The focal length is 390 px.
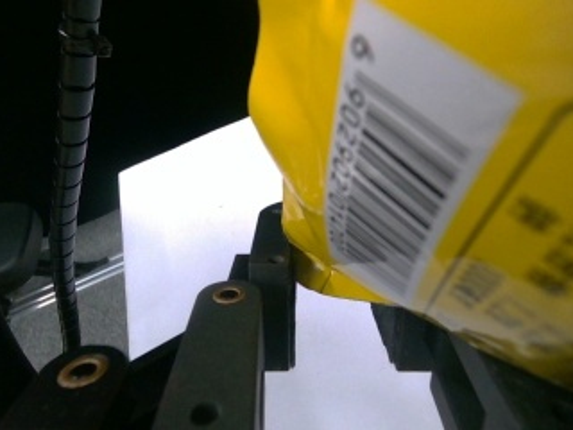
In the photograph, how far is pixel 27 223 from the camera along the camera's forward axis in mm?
235

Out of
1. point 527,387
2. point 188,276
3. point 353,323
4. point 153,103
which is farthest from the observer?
point 153,103

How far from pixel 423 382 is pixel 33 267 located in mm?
226

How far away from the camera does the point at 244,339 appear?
0.064 metres

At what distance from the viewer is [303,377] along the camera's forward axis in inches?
8.21

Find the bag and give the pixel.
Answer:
[475, 162]

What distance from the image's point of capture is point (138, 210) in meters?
0.347

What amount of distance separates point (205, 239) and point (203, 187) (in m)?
0.062

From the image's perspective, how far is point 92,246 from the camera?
1.324 metres

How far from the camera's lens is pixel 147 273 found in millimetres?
296

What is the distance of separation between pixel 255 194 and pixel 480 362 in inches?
10.58

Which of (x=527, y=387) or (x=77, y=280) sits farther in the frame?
(x=77, y=280)

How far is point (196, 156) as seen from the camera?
1.243ft

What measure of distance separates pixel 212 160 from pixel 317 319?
19.8cm

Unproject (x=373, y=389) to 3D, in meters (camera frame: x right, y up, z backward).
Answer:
(0.044, -0.088, -0.194)

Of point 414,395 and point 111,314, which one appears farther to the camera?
point 111,314

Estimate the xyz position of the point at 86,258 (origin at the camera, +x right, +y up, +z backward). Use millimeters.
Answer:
(-657, -145, -1298)

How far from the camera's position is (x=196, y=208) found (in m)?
0.328
